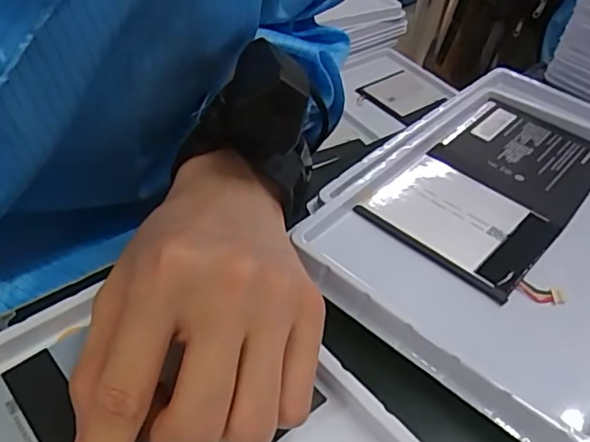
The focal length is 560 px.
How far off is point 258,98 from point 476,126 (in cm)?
21.7

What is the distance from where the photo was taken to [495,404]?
0.797ft

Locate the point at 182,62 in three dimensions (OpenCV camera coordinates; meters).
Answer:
(-0.053, -0.074, 0.258)

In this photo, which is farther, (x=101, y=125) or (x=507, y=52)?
(x=507, y=52)

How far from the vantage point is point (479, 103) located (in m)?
0.426

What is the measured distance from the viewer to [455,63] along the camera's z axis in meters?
1.479

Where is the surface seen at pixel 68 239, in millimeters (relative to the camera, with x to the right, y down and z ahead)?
(-136, 11, 328)

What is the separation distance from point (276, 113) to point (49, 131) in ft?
0.308

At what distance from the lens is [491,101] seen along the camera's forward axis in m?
0.425

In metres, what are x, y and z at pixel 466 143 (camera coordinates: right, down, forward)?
(0.116, -0.053, 0.387)

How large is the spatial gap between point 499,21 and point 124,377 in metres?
1.481

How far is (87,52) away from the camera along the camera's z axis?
8.40 inches

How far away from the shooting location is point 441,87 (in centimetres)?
74.7

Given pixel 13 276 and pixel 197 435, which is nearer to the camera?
pixel 197 435

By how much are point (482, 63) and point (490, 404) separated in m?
1.387

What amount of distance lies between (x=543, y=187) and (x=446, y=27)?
1.212 m

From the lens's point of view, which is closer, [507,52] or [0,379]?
[0,379]

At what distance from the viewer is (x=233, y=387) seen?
186 mm

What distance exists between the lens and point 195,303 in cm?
18.6

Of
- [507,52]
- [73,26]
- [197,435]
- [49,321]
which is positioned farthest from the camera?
[507,52]

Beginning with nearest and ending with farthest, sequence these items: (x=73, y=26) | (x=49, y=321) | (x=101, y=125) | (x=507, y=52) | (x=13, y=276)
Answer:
(x=73, y=26)
(x=49, y=321)
(x=101, y=125)
(x=13, y=276)
(x=507, y=52)

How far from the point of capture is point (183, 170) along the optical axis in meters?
0.269

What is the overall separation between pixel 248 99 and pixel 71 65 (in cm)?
7.2
